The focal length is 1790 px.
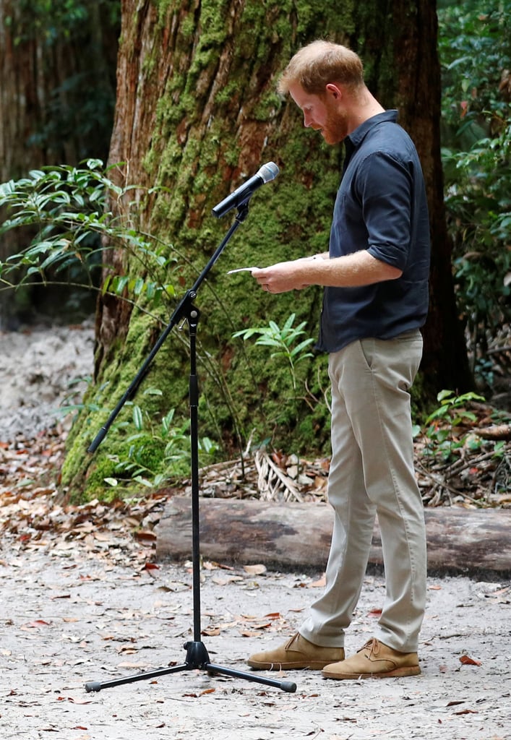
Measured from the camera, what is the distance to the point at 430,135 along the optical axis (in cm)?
1171

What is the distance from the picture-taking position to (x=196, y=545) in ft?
20.3

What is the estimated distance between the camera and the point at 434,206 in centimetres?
1187

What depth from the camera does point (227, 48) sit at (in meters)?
11.1

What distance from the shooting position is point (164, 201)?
1158 cm

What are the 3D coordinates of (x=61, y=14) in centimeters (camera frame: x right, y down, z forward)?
(-240, -438, 2208)

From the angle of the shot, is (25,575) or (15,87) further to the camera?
(15,87)

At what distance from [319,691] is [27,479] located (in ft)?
24.3

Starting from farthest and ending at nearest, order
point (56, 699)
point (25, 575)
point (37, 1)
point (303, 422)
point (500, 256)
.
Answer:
point (37, 1), point (500, 256), point (303, 422), point (25, 575), point (56, 699)

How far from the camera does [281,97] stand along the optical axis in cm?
1094

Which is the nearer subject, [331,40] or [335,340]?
[335,340]

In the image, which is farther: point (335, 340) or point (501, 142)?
point (501, 142)

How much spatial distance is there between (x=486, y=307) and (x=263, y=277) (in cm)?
718

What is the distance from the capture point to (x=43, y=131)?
22437 mm

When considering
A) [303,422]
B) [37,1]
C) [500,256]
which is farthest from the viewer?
[37,1]

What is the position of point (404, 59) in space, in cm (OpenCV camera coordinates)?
(94, -196, 1129)

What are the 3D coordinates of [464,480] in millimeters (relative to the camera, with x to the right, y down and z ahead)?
(1189, 627, 10180)

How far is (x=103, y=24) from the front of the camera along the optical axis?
896 inches

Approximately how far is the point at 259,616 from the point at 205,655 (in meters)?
1.76

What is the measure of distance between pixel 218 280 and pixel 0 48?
38.6 ft

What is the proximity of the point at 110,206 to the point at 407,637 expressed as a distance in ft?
24.8

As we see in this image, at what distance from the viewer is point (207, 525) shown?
361 inches

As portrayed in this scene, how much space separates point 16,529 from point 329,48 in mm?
5460
